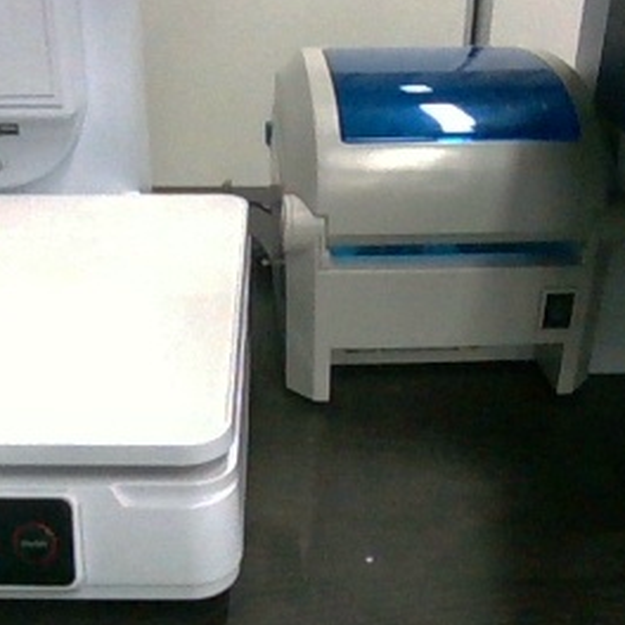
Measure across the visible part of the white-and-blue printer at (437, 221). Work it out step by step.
True span ≈ 17.4 cm
Opposite edges: (280, 226), (614, 216)
Span in the image = √((614 - 280)² + (226 - 216)²) = 334 px
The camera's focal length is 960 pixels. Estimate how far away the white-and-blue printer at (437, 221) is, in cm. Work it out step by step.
Distance from the camera = focal length · true span / span in the image = 960 · 17.4 / 334 = 50.0 cm
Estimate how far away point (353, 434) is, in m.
0.525
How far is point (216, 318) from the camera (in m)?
0.450
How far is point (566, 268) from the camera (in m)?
0.510
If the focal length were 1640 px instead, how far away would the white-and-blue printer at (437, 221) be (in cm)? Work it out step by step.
Distance from the camera = focal length · true span / span in the image = 1640 · 17.4 / 334 = 85.4 cm
